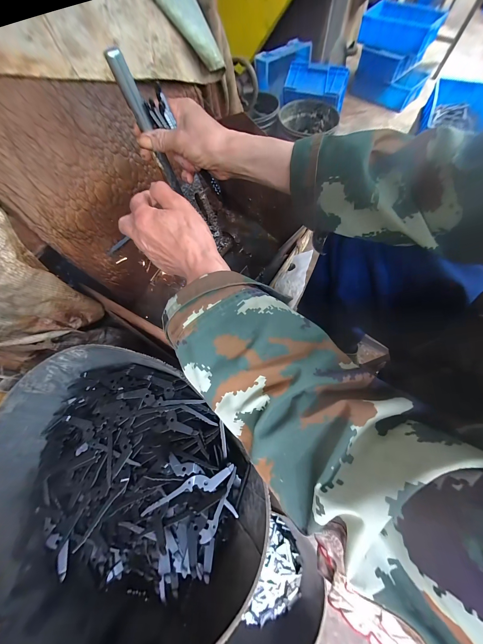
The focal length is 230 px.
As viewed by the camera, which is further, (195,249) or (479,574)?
(195,249)

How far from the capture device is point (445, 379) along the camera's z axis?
0.281m

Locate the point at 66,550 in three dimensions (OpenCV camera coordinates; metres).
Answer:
(-0.268, 0.350, 0.352)

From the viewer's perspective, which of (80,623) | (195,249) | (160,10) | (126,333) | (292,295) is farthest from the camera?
(292,295)

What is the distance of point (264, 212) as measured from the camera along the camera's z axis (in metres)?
0.569

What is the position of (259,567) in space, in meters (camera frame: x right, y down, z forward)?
(0.022, 0.298, 0.279)

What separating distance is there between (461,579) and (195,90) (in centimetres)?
67.4

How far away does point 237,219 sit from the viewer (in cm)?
67.6

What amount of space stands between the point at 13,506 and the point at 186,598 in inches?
11.71

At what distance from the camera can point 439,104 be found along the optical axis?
1.409 m

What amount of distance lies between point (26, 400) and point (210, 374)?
0.398 metres

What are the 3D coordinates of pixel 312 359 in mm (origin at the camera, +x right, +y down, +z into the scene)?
(61, 32, 196)

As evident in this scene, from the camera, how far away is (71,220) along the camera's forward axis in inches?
13.29

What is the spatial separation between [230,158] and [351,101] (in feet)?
8.463

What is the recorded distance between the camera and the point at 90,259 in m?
0.397

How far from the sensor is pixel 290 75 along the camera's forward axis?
138.6 centimetres

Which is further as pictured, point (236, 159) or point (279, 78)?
point (279, 78)

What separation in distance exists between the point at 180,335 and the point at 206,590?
37.3 centimetres

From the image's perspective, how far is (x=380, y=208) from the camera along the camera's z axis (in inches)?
10.02

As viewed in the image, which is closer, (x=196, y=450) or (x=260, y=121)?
(x=196, y=450)

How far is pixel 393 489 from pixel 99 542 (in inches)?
17.47

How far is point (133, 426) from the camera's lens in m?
0.388

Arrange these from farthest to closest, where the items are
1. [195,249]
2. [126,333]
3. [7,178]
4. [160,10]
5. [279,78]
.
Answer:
[279,78], [126,333], [160,10], [7,178], [195,249]
